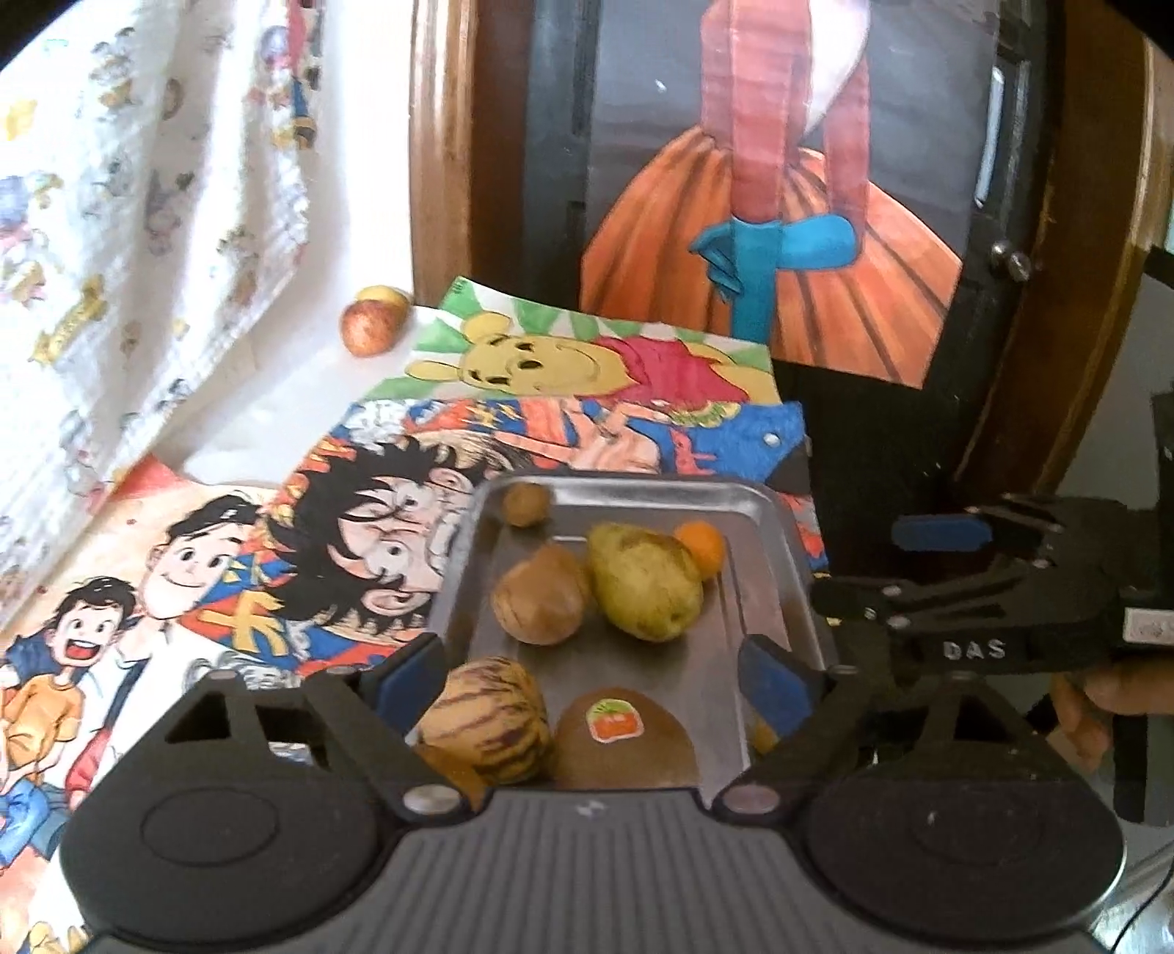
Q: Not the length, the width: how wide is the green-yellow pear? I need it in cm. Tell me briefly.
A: Roughly 5.1 centimetres.
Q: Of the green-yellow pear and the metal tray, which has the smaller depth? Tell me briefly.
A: Going with the green-yellow pear.
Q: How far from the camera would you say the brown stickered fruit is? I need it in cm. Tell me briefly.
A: 17.7 centimetres or so.
